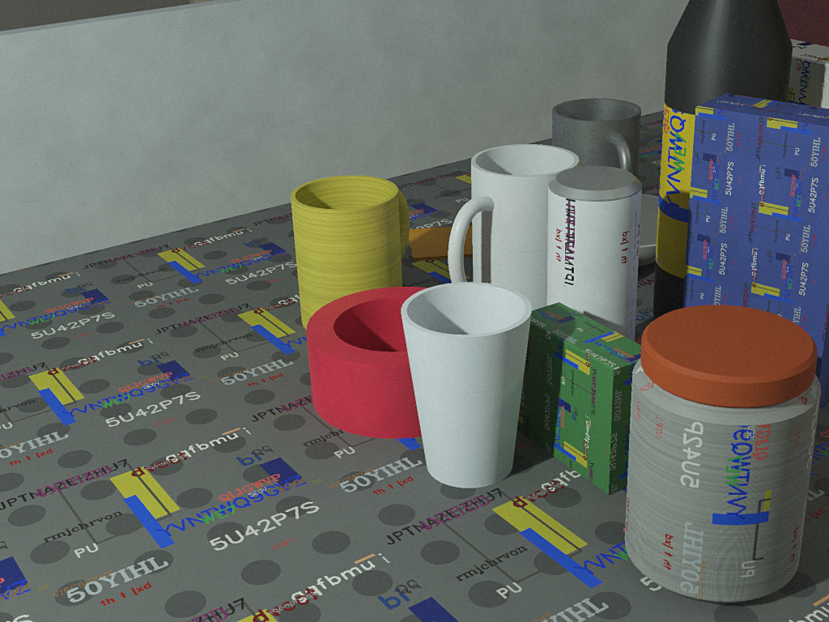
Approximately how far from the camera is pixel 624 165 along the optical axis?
941mm

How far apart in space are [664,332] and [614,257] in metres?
0.144

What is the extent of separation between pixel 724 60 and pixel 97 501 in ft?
1.450

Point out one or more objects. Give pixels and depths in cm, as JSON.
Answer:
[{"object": "mug", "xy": [347, 237], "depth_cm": 74.3}, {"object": "can", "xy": [595, 244], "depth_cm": 63.9}]

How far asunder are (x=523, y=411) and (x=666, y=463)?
161 millimetres

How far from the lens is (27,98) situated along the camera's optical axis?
0.975 metres

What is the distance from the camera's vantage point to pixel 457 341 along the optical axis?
560mm

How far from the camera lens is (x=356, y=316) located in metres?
0.714

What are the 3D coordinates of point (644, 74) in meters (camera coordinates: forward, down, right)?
(1.375, -0.287, 0.278)

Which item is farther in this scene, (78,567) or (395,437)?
(395,437)

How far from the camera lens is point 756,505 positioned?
0.487 meters

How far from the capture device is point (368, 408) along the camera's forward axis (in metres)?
0.651

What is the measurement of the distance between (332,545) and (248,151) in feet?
2.035

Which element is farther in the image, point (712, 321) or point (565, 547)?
point (565, 547)

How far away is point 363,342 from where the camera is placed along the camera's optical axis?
2.379 feet

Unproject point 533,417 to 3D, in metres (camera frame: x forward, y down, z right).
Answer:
(0.639, 0.060, 0.067)

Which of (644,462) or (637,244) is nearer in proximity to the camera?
(644,462)

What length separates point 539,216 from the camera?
741 millimetres
